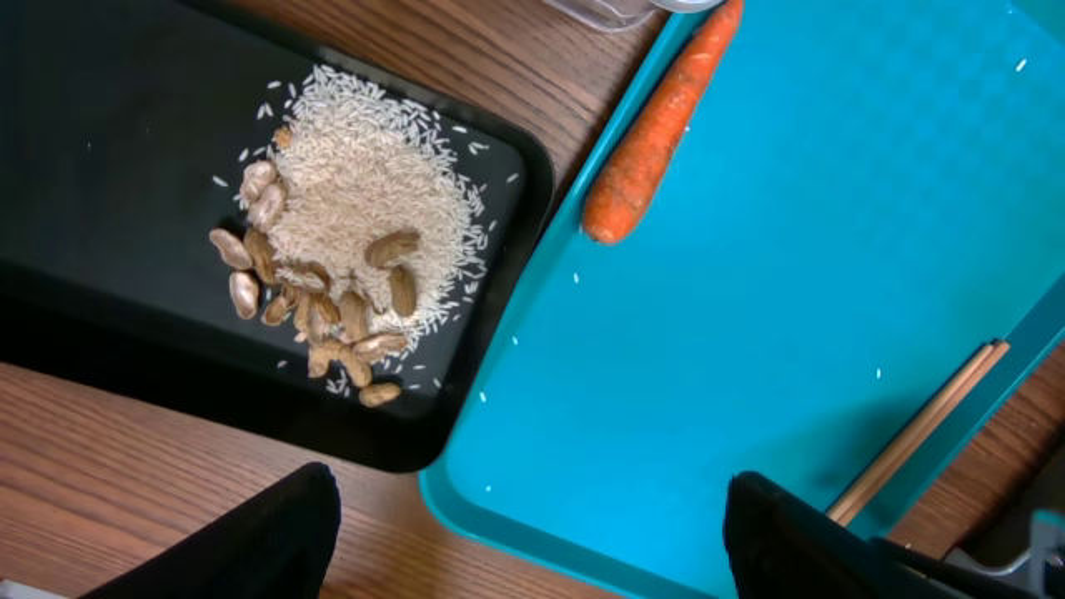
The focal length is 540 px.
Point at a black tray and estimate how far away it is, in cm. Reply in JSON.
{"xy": [138, 75], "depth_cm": 24.4}
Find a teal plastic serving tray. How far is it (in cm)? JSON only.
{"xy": [738, 343], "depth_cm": 31.6}
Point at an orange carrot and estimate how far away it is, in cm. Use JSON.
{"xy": [626, 183], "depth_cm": 25.6}
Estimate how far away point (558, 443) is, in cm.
32.9
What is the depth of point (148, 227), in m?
0.27
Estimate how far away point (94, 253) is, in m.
0.27
